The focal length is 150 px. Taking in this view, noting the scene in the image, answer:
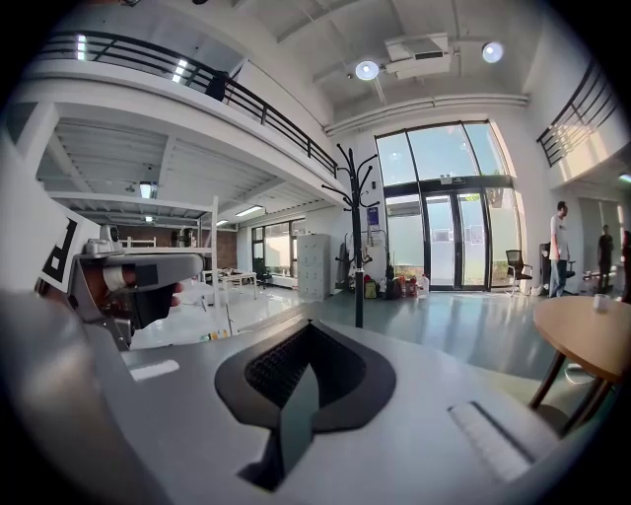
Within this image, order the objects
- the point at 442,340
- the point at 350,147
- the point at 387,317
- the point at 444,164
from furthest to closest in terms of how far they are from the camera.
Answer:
the point at 350,147, the point at 444,164, the point at 387,317, the point at 442,340

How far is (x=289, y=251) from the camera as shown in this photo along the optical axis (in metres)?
4.866

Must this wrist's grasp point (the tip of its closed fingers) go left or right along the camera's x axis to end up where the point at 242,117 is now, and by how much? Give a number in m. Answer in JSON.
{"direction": "left", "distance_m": 0.815}

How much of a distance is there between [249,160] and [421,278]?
3585 mm

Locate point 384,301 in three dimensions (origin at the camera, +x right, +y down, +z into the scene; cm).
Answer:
(135.5, 104.7, 266.9)

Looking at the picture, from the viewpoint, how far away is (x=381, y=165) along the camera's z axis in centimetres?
336.6

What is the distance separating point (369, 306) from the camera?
250.2 cm

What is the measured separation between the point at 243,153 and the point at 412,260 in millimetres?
3766

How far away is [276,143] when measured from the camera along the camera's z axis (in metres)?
1.722

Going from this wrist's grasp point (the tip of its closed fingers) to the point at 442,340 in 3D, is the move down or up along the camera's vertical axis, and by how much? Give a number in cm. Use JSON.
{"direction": "down", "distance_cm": 98.1}

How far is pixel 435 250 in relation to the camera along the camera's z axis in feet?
9.316

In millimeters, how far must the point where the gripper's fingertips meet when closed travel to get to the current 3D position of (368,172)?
806

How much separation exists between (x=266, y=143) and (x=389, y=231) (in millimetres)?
3116

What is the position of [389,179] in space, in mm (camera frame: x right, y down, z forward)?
(1872, -1711, 3290)

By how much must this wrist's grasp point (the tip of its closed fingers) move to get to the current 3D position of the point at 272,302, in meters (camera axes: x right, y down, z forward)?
(-1.007, 1.266, 3.308)

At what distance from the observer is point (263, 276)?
502.9 centimetres

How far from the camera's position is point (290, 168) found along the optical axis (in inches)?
81.24

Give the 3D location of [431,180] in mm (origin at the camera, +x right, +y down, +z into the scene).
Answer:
(2688, -1540, 2751)

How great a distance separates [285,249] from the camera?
4.954m

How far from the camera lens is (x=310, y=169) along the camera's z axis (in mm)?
2422

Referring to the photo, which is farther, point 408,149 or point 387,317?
point 408,149

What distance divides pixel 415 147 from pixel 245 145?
12.547 feet

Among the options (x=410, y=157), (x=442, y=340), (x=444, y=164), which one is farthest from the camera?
(x=410, y=157)

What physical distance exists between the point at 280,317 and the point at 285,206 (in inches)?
124.63

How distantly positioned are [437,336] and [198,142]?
11.438ft

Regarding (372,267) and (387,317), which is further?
(372,267)

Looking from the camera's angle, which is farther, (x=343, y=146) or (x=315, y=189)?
(x=343, y=146)
